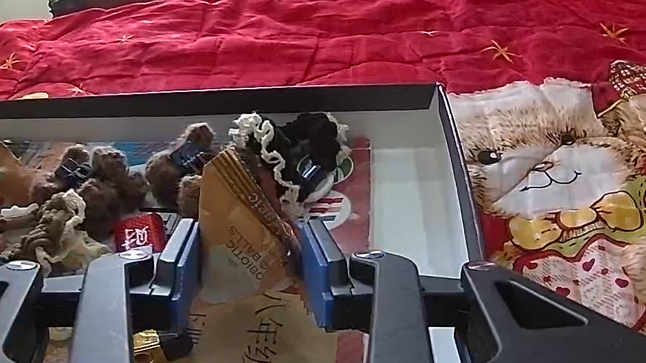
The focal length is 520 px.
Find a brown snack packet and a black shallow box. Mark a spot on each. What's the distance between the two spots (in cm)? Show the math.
Brown snack packet: pixel (250, 244), depth: about 13.8 cm
Black shallow box: pixel (422, 209), depth: about 23.1 cm
Offset in the image plane: about 8.2 cm
Depth offset = 23.1 - 13.8 = 9.3 cm
Distance = sqrt(offset in the image plane^2 + depth offset^2) = sqrt(8.2^2 + 9.3^2) = 12.4 cm
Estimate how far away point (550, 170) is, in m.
0.243
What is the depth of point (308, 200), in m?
0.245
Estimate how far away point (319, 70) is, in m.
0.392
